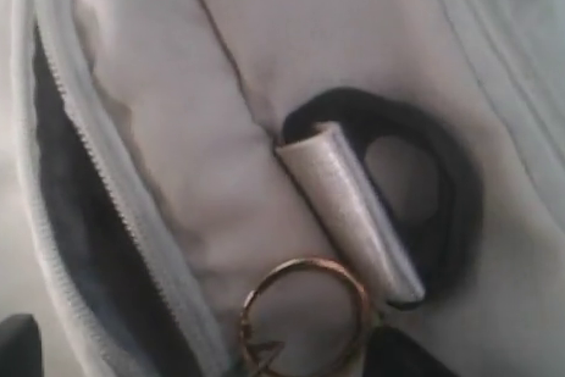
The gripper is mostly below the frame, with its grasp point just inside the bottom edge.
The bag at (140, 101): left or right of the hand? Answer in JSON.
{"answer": "left"}
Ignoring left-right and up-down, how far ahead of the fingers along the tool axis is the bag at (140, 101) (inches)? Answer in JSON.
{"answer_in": 0.8}
